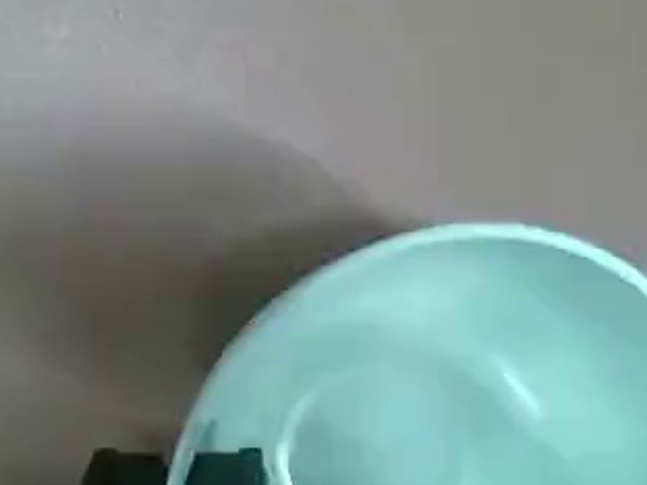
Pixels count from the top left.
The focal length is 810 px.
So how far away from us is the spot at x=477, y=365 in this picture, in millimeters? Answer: 184
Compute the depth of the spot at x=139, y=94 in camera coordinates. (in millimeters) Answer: 194
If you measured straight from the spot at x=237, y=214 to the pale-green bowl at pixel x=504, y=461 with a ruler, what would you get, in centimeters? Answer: 8.6
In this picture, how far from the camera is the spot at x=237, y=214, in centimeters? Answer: 20.3
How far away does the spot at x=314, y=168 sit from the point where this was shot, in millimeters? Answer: 207
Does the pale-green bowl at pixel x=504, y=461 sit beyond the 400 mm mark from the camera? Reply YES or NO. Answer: NO
